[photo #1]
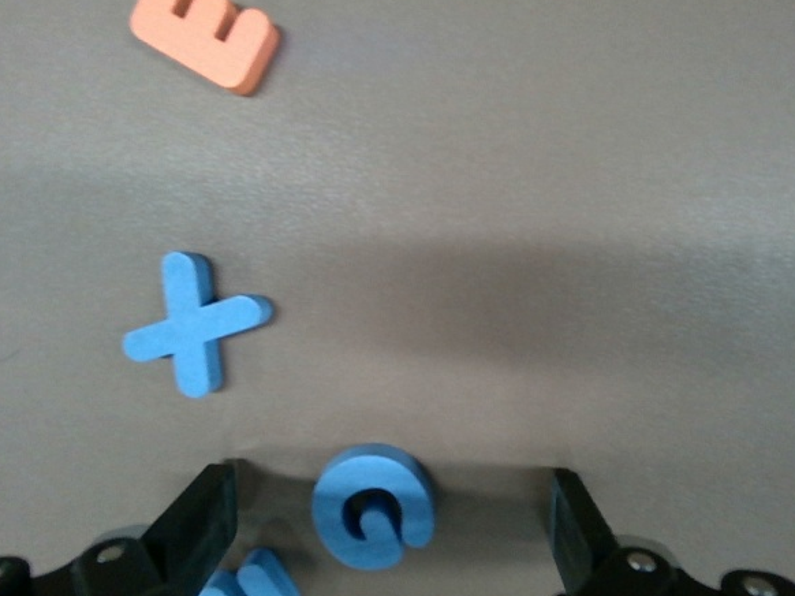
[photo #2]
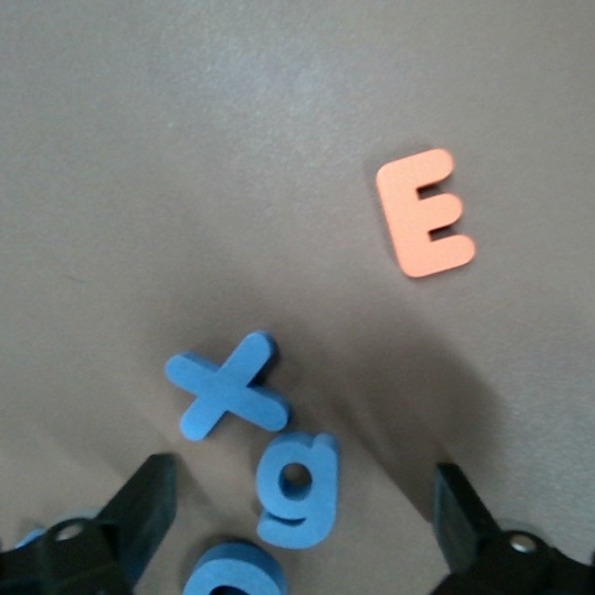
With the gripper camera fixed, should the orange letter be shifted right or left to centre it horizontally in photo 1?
Right

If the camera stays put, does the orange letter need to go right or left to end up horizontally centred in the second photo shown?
Left

